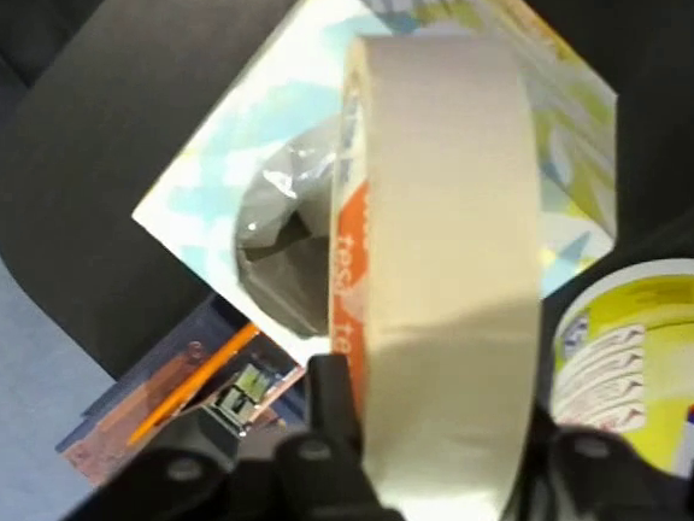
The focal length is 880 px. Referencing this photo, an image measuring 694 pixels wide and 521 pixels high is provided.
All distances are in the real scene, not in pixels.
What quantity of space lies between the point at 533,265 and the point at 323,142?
0.139 meters

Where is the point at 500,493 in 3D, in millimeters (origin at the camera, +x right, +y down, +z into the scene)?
(26, 41, 154)

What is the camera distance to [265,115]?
264mm

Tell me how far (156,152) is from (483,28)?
0.637 feet

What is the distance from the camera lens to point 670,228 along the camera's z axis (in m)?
0.393

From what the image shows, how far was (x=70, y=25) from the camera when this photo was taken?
1009mm

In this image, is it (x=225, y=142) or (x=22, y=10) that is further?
(x=22, y=10)

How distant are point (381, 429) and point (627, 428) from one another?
181mm

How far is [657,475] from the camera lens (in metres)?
0.130

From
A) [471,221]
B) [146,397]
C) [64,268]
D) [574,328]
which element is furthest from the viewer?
[64,268]

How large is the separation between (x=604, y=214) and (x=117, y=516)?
201mm

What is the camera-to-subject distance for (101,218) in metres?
0.462

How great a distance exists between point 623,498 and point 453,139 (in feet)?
0.205

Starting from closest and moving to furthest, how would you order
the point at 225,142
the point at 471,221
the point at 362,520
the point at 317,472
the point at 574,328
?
the point at 362,520
the point at 317,472
the point at 471,221
the point at 225,142
the point at 574,328

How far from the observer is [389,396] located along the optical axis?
14.5 cm

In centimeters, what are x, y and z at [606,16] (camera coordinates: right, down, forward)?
(9.8, -9.2, 35.9)

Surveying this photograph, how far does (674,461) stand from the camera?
0.285m

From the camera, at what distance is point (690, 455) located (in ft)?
0.939

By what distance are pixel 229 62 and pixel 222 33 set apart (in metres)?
0.013

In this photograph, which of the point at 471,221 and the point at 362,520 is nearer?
the point at 362,520

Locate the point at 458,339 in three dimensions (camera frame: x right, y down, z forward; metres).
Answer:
(0.017, 0.013, 0.142)

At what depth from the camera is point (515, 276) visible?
0.143m

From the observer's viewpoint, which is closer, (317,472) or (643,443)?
(317,472)
